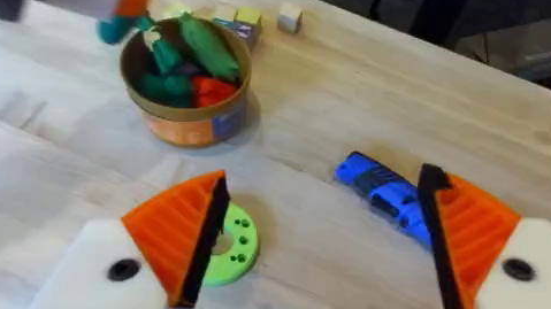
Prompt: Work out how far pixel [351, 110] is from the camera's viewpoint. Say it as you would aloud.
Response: five hundred eighty-nine millimetres

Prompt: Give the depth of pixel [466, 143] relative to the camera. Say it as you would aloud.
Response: five hundred seventy-eight millimetres

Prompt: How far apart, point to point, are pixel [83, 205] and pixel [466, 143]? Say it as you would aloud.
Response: four hundred ninety-eight millimetres

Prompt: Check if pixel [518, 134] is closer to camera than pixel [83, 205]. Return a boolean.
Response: false

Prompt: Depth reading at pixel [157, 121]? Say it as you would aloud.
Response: four hundred seventy-two millimetres

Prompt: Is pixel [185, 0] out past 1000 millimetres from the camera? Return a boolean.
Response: false

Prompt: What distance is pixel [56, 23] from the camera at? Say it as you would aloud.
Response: six hundred twenty-two millimetres

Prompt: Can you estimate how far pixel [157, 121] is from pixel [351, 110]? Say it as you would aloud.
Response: two hundred sixty-five millimetres

